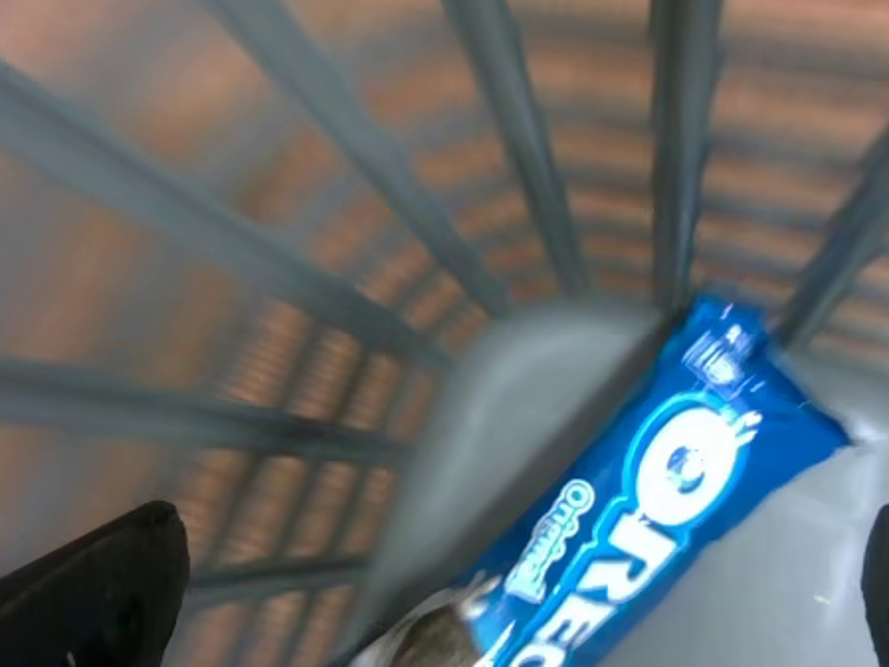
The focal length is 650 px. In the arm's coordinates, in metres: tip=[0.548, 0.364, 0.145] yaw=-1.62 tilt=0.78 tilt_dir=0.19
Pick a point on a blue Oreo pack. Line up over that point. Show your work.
Blue Oreo pack: at (660, 489)
Going straight down, the gripper lands at: (575, 527)
Gap right in the image ≈ 0.022 m
Gap up in the image ≈ 0.009 m
Image right, in the arm's axes = (cos(yaw), sin(yaw)) = (cos(-1.62), sin(-1.62)) = (-0.049, -0.999)
Image up, in the arm's axes = (-sin(yaw), cos(yaw)) = (0.999, -0.049)
Move = gap right * image right + gap up * image up = 0.022 * (-0.049, -0.999) + 0.009 * (0.999, -0.049) = (0.008, -0.022) m
New position = tip + move = (0.548, 0.364) + (0.008, -0.022) = (0.556, 0.342) m
Distance to move = sqrt(0.008^2 + (-0.022)^2) = 0.023 m
Lined up before the move (within 0.02 m)? 0.023 >= 0.02, so no
